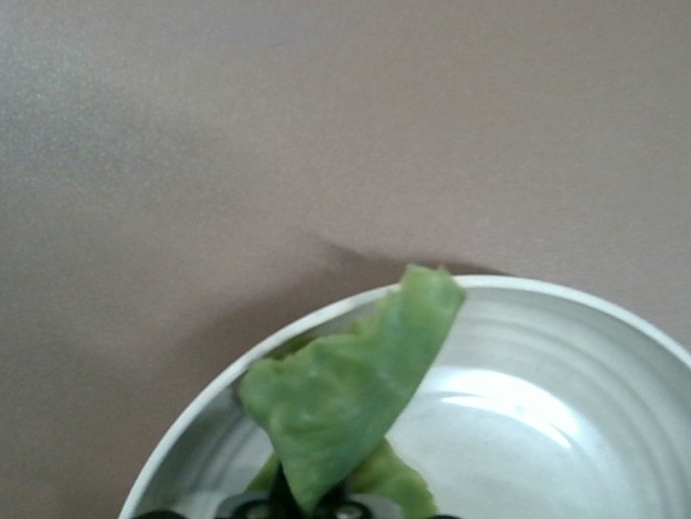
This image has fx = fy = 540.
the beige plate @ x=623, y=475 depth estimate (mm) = 162
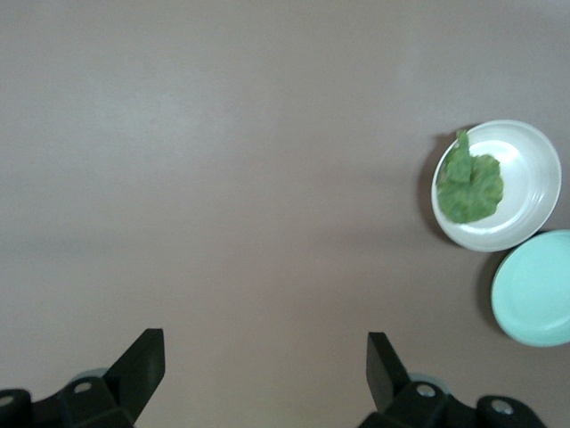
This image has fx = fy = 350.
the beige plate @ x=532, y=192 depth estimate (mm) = 541
